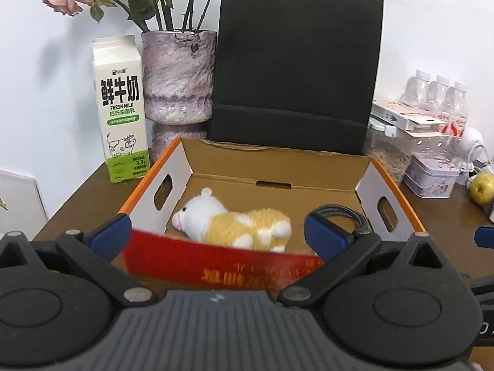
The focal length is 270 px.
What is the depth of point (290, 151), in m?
0.419
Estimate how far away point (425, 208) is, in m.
0.378
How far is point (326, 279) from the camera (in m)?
0.065
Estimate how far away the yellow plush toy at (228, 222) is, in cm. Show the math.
Physical span ≈ 12.6 cm
Opposite edges: (182, 207), (286, 242)
Span in pixels = sqrt((286 - 182)^2 + (242 - 207)^2) = 110 px
Depth = focal length * physical span / span in pixels = 270 * 12.6 / 110 = 30.9 cm
